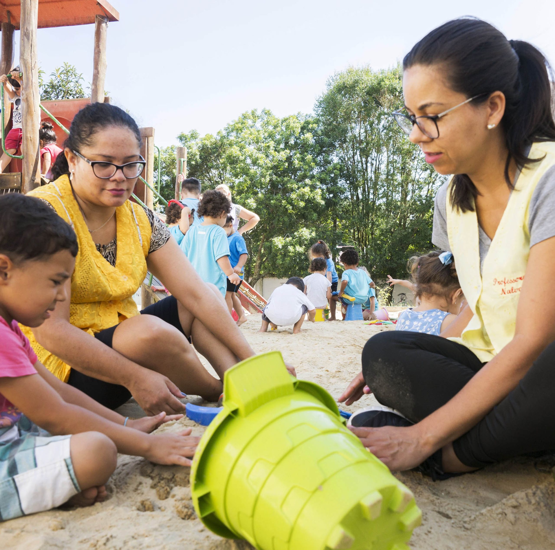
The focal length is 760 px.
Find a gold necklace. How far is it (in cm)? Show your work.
Pixel: (85, 217)
Edge pixels: (69, 181), (101, 228)
Span in the image = √((101 − 69)² + (228 − 181)²) = 57 px
Real span ≈ 12.2 cm
Distance = focal length × real span ÷ span in the image = 760 × 12.2 ÷ 57 = 162.7 cm
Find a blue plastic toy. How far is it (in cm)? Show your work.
Pixel: (201, 413)
Edge pixels: (185, 411), (217, 414)
Span in the image = √((217 − 185)² + (414 − 411)²) = 32 px
Real span ≈ 6.4 cm
Distance = focal length × real span ÷ span in the image = 760 × 6.4 ÷ 32 = 152.0 cm
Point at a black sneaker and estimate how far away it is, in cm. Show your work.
Pixel: (399, 420)
Edge pixels: (362, 408), (456, 476)
Span in the image = √((456 − 362)² + (476 − 408)²) = 116 px
Real span ≈ 21.8 cm
Distance = focal length × real span ÷ span in the image = 760 × 21.8 ÷ 116 = 142.8 cm
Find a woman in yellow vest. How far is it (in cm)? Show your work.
Pixel: (112, 281)
Edge pixels: (79, 112), (166, 412)
Span in the image = √((166 − 79)² + (412 − 112)²) = 312 px
Real span ≈ 65.0 cm
Distance = focal length × real span ÷ span in the image = 760 × 65.0 ÷ 312 = 158.3 cm
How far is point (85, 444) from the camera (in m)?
1.206
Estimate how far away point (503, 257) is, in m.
1.348
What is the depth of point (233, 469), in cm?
100.9
